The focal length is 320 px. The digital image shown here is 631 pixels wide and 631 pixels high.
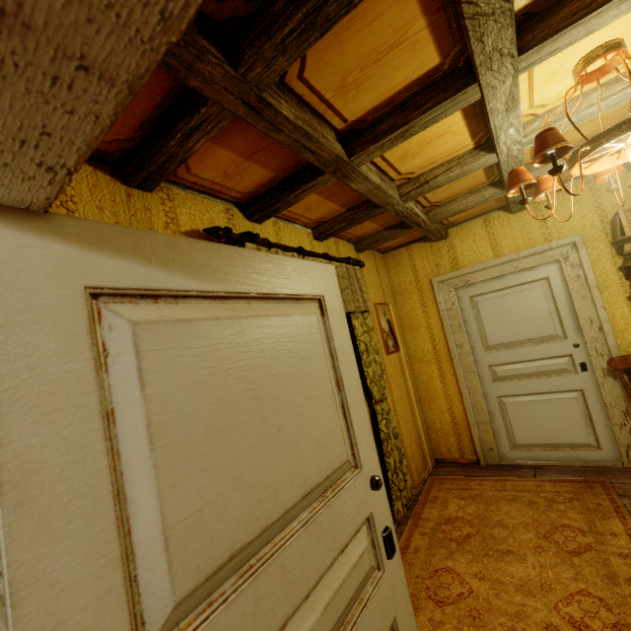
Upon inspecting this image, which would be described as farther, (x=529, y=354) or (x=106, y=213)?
(x=529, y=354)

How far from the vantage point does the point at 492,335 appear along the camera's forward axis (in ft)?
12.4

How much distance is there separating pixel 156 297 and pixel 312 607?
0.93 m

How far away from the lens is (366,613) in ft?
3.36

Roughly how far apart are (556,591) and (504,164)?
9.29 ft

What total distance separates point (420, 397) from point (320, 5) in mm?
4102

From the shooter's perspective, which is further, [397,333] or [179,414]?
[397,333]

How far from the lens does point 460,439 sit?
156 inches

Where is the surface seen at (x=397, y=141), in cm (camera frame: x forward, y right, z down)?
(177, 46, -98)

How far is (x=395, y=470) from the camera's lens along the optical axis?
297cm

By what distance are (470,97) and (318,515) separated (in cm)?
193

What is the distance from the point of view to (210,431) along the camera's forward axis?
0.74 metres

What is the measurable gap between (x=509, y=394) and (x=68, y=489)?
4209mm

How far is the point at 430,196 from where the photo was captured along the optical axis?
2.91 m

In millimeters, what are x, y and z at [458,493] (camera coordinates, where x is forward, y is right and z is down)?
(3279, 1491, 1850)

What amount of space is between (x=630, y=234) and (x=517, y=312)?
1.17 m

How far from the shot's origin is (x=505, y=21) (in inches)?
45.9

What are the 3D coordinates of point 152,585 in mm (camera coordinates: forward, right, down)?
(584, -302, 499)

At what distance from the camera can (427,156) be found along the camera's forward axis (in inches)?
87.0

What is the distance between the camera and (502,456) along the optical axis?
3758mm

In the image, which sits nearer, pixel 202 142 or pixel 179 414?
pixel 179 414

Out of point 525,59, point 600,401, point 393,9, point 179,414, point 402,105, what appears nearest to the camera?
point 179,414

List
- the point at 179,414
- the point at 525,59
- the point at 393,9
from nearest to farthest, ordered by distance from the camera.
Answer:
the point at 179,414, the point at 393,9, the point at 525,59
